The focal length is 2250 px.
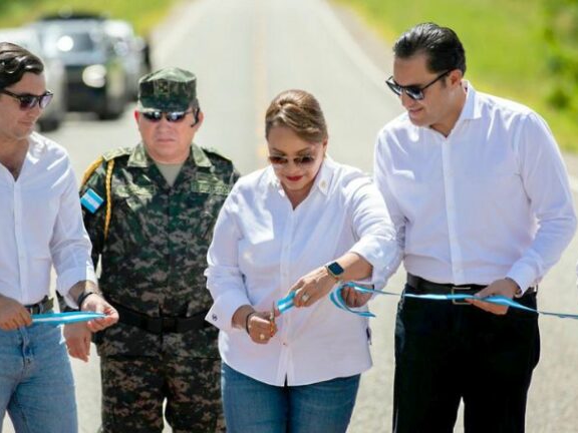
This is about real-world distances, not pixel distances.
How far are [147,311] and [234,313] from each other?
4.99 ft

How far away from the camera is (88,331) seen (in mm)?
8553

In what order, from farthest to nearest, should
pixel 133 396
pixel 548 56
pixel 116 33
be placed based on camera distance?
pixel 548 56
pixel 116 33
pixel 133 396

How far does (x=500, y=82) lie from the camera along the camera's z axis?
74.8m

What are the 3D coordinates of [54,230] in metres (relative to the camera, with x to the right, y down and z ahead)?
(-0.88, 0.05, 8.43)

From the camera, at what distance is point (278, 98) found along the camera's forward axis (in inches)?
319

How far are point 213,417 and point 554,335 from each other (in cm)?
681

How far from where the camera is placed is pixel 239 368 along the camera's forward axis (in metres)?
8.37

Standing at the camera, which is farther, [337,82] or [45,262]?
[337,82]

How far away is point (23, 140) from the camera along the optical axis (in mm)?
8262

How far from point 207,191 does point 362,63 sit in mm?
56073

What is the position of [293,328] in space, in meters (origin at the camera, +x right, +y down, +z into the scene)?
(0.02, 0.41, 8.31)

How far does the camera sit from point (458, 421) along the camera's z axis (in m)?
13.0

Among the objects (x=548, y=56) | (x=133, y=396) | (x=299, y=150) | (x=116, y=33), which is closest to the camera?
(x=299, y=150)

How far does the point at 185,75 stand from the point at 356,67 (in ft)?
176

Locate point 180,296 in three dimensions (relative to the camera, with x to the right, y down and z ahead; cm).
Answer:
(-47, 34, 965)

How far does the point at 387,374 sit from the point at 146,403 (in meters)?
5.02

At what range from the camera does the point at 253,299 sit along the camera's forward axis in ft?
27.4

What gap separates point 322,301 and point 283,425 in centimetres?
51

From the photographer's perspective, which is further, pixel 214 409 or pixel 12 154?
pixel 214 409

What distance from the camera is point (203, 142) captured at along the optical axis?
3573cm

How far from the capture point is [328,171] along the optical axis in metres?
8.34

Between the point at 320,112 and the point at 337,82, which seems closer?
the point at 320,112
